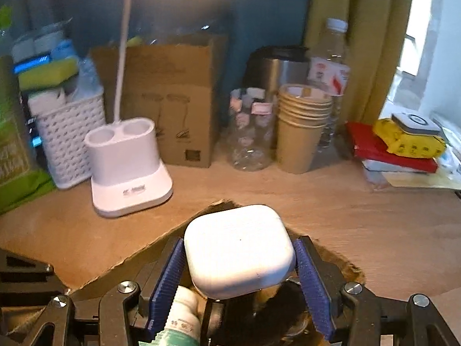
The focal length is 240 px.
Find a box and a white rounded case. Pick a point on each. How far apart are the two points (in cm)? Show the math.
Box: at (133, 258), depth ≈ 14.2 cm
White rounded case: at (239, 250), depth ≈ 10.7 cm
Offset across the image ≈ 7.2 cm
Depth offset = 14.2 - 10.7 = 3.5 cm
Distance = sqrt(offset across the image^2 + depth offset^2) = sqrt(7.2^2 + 3.5^2) = 8.0 cm
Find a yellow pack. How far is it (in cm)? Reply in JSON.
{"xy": [408, 140], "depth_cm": 32.0}
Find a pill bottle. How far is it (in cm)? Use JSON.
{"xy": [174, 344], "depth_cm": 11.5}
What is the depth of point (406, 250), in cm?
23.2
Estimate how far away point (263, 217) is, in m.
0.12
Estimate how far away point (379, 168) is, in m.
0.35
